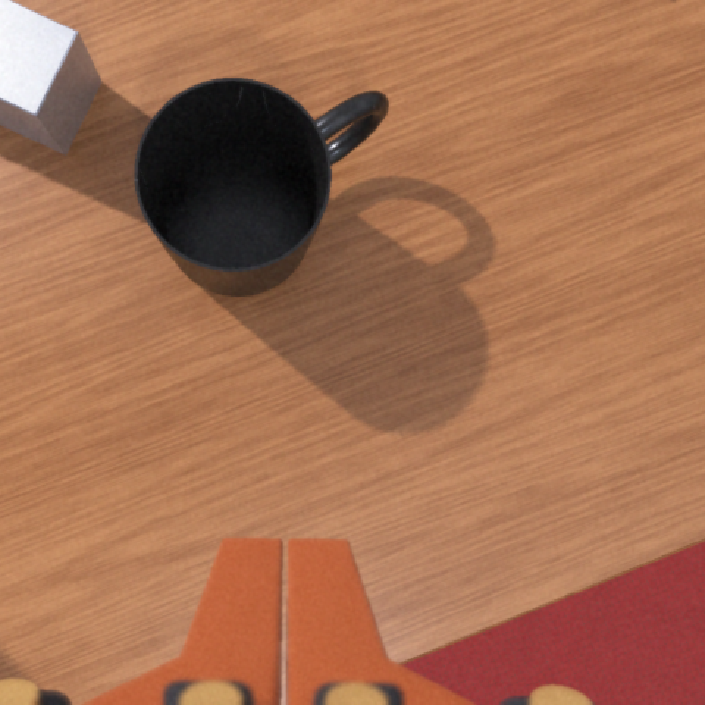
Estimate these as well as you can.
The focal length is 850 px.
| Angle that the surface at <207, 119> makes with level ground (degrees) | 89 |
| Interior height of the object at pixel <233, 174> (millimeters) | 90 |
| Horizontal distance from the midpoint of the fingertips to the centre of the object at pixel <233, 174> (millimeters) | 117 |
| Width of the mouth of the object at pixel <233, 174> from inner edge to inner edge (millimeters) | 76 |
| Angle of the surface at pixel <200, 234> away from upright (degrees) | 90 |
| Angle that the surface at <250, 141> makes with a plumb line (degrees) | 2 |
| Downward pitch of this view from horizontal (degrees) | 83 |
